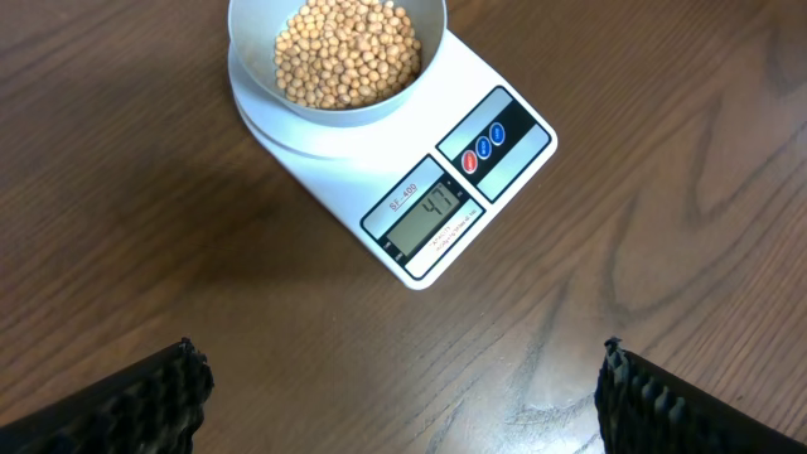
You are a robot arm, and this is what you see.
If you want to line up with the display at pixel 438,203, is it a left or a right move? Answer: right
Could you estimate how far the white digital scale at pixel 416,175 is from the fingertips of the gripper (centimeters)? A rough figure will do. Answer: 19
Range to the display at pixel 438,203 (centimeters)? A rough figure will do. Answer: 27
